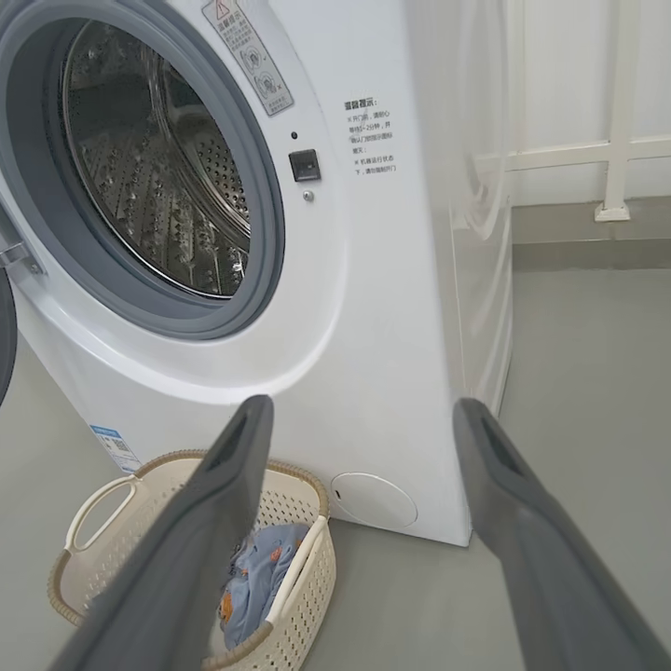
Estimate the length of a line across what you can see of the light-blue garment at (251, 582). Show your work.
Physical span ~ 12.6 cm
Endpoints: (224, 640), (279, 525)
Span in pixels = sqrt((279 - 224)**2 + (640 - 525)**2) = 127 px
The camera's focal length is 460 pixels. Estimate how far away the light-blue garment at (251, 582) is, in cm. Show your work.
Depth = focal length * physical span / span in pixels = 460 * 12.6 / 127 = 45.6 cm
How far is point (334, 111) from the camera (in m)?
0.287
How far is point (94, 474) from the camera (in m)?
0.777
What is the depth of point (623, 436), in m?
0.618
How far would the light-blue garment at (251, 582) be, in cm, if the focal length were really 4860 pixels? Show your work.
Depth = focal length * physical span / span in pixels = 4860 * 12.6 / 127 = 482.2 cm
